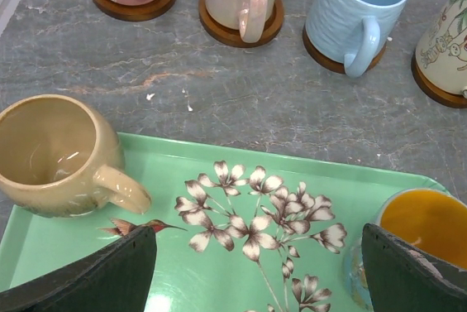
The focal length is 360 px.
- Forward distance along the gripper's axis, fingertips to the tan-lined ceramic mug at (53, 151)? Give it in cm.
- 16.4 cm from the fingertips.
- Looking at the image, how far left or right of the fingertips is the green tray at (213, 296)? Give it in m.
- Looks like 0.043 m left.
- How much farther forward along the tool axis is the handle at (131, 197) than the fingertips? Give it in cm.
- Roughly 10.2 cm.
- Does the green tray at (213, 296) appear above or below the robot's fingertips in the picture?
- The green tray at (213, 296) appears below the robot's fingertips in the picture.
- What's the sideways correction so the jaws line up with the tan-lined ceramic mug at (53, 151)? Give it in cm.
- Approximately 19.6 cm left.
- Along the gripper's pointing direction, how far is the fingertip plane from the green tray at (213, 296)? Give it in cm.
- Roughly 5.7 cm ahead of the tips.
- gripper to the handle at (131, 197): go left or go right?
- I'm going with left.
